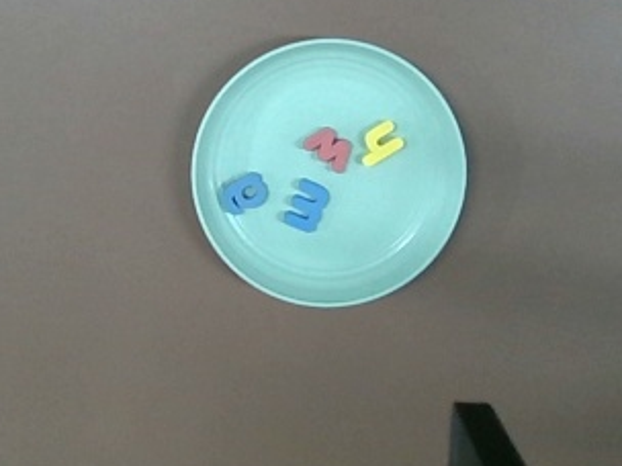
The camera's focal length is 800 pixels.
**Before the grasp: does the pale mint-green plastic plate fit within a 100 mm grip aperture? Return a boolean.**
false

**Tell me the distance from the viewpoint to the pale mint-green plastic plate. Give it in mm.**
599 mm

